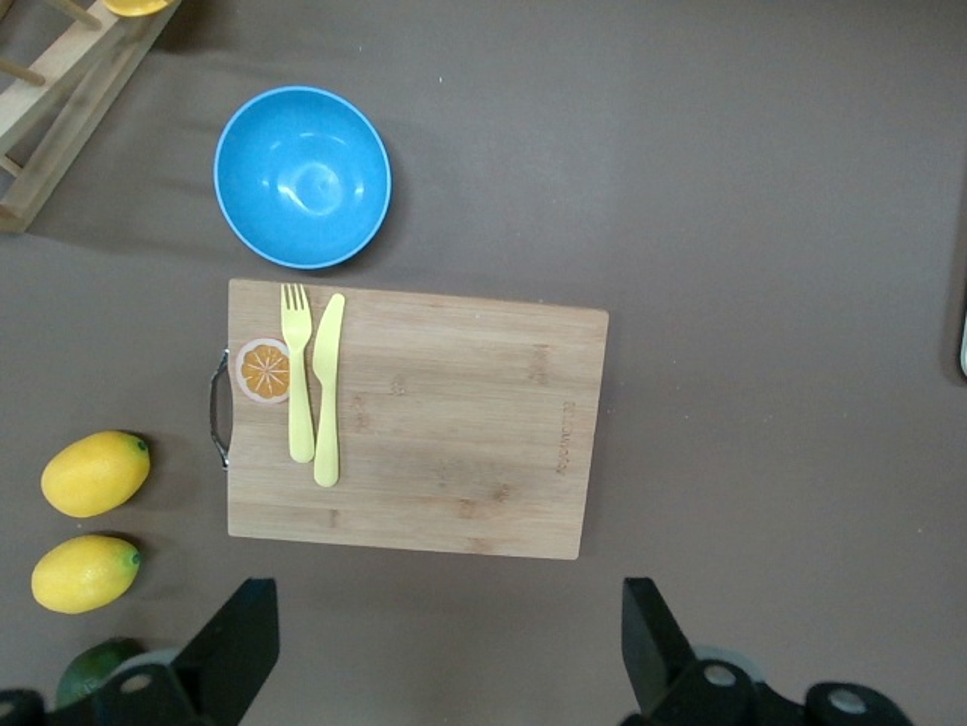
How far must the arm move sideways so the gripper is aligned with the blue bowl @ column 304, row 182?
14.2 cm left.
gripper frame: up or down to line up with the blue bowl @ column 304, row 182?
Up.
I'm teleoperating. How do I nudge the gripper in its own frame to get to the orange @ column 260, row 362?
18.7 cm left; 3.8 cm up; 34.5 cm forward.
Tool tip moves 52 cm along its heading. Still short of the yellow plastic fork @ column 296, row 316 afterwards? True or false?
False.
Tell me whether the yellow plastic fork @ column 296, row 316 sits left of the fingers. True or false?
True.
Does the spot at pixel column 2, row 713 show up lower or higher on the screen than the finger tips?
Lower.
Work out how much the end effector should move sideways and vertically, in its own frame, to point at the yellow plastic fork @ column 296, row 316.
15.3 cm left; 7.7 cm up.
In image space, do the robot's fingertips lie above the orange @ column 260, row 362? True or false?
False.
